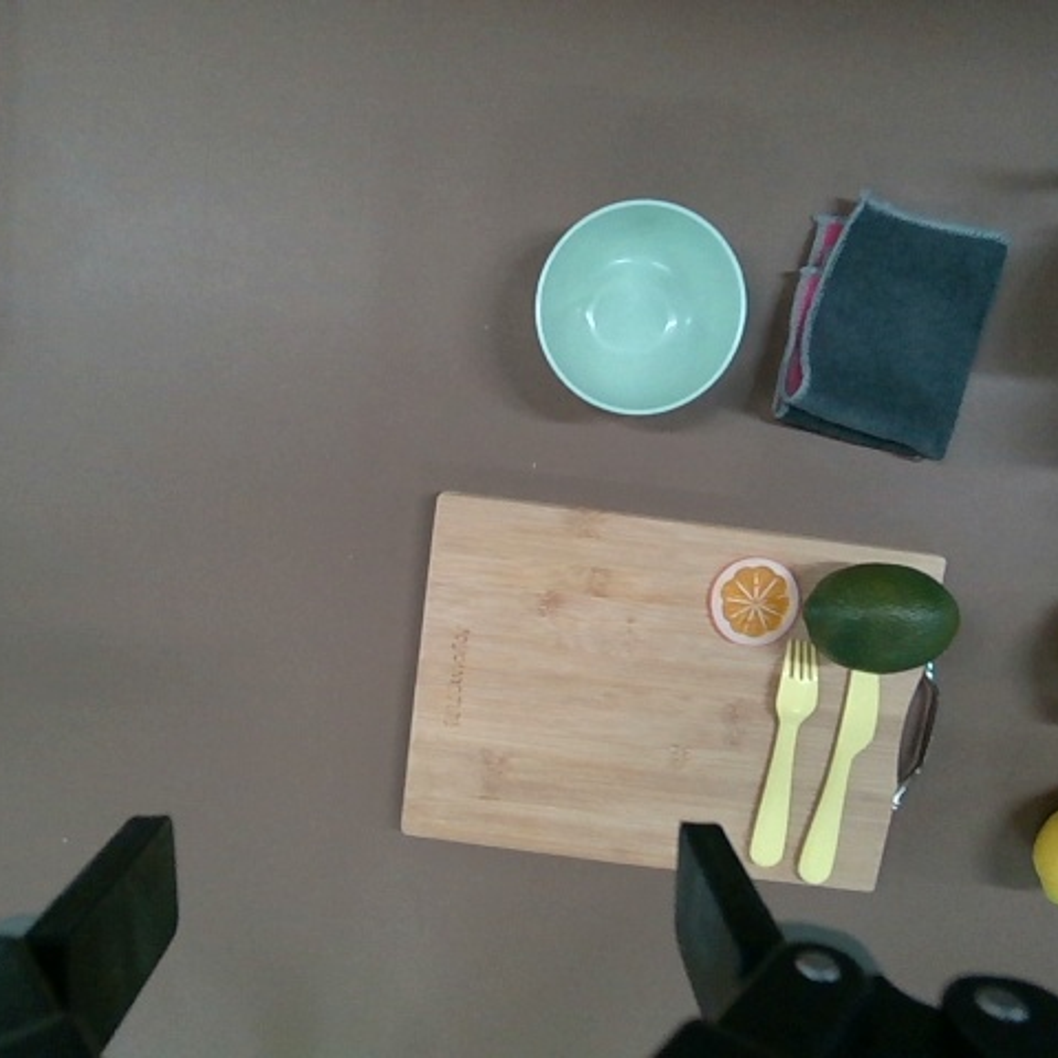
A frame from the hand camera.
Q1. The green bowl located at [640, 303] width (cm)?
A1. Around 12.0 cm

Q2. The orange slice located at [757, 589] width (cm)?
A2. Around 5.6 cm

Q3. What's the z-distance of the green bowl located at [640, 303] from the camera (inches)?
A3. Around 20.6 in

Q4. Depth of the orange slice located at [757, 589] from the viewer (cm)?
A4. Around 54.5 cm

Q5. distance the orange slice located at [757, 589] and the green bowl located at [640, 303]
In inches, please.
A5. Around 7.7 in

